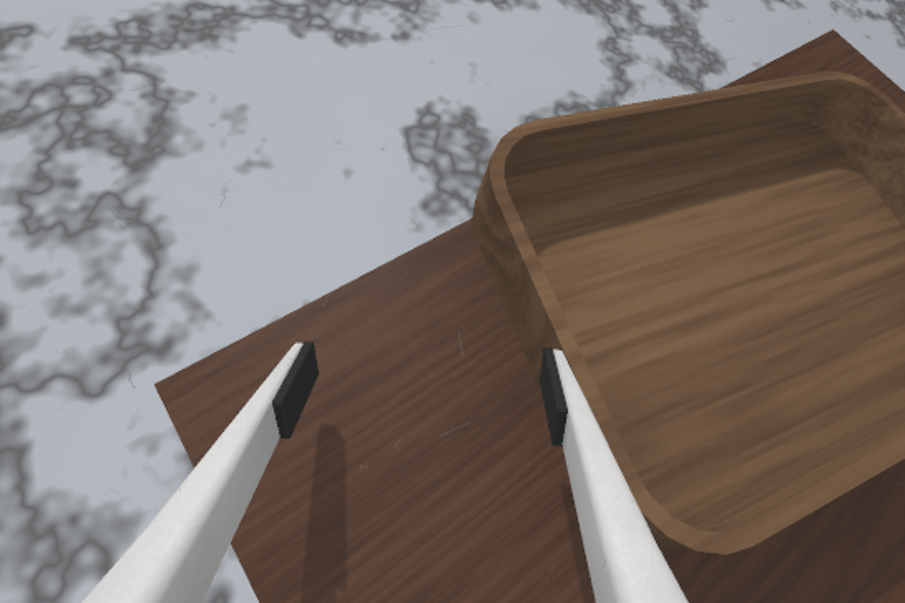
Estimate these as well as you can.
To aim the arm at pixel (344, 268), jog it 0.031 m left and 0.009 m up.
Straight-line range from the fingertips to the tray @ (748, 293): 0.131 m.
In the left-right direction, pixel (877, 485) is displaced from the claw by 0.152 m right.
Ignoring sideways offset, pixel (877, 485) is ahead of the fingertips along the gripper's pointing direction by 0.008 m.
